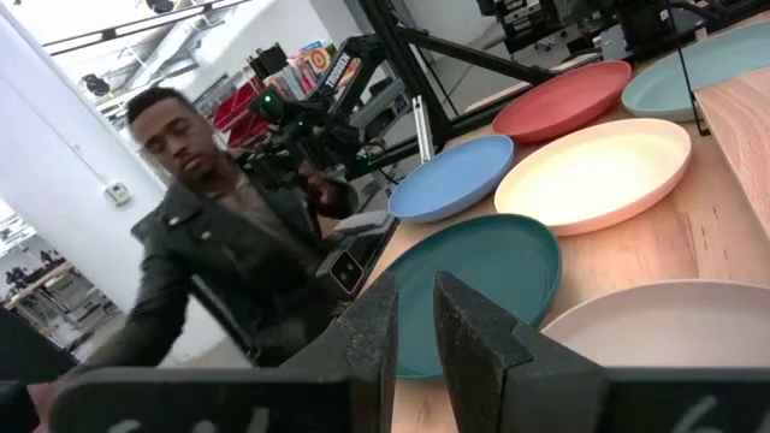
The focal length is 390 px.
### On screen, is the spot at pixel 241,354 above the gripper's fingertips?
No.

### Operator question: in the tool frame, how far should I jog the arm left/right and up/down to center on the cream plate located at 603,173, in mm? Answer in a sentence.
You'd move 214 millimeters right and 43 millimeters down.

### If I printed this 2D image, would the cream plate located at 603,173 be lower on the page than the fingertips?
No.

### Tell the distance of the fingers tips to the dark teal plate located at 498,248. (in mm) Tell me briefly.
292 millimeters, roughly.

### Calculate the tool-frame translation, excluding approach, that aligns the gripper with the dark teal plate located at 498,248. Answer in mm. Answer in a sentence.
You'd move 101 millimeters right and 107 millimeters down.

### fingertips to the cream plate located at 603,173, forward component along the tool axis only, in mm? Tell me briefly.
Close to 296 millimeters.

